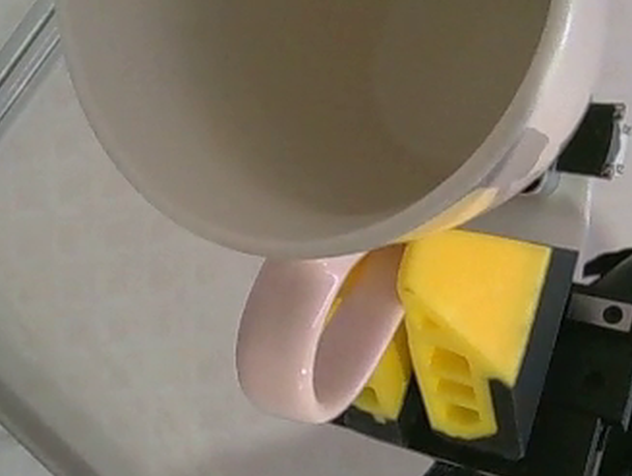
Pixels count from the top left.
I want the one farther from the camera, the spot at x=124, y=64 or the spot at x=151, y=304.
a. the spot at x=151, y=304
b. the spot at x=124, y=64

a

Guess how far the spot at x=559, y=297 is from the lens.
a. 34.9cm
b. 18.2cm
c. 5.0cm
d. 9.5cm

b

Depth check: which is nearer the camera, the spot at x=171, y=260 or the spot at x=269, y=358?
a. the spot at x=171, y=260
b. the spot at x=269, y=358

b

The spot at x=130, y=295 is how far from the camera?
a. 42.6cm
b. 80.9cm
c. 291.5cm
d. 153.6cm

b

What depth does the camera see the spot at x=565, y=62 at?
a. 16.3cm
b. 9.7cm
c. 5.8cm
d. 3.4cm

b

